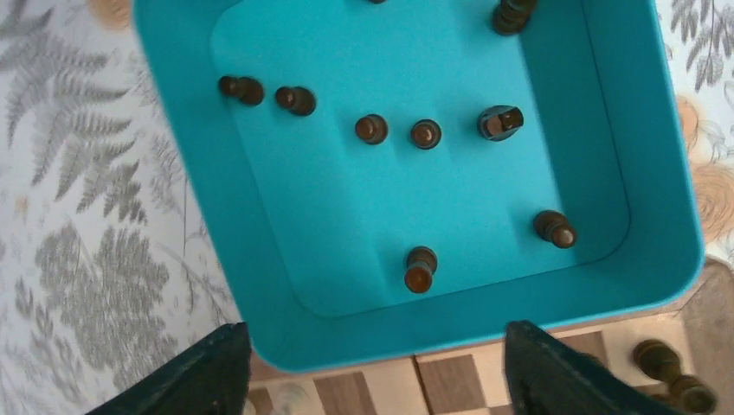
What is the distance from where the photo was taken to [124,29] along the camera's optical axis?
0.218m

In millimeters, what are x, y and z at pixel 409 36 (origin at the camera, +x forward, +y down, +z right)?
(187, -85, 21)

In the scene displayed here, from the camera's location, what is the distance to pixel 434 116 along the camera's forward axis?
0.628 ft

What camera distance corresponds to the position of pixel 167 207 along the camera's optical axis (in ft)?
0.769

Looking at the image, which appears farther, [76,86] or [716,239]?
[76,86]

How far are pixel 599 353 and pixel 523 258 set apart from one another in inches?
2.14

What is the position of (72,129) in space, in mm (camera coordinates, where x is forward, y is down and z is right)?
(238, -49, -190)

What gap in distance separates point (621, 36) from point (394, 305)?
0.163 meters

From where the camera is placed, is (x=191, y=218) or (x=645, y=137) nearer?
(x=645, y=137)

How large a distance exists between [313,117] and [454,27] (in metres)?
0.085

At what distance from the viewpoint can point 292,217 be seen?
21.6cm

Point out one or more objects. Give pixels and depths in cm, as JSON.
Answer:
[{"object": "teal tray", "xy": [484, 312], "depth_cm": 17.0}, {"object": "board", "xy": [450, 379], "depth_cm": 19.0}]

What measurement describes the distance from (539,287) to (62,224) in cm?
30.1

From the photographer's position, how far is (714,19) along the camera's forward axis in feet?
0.535

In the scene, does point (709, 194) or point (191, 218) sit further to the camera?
point (191, 218)

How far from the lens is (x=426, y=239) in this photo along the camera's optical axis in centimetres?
20.4

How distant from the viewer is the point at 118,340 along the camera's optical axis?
0.860 feet

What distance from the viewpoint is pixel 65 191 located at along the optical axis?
24.8 centimetres
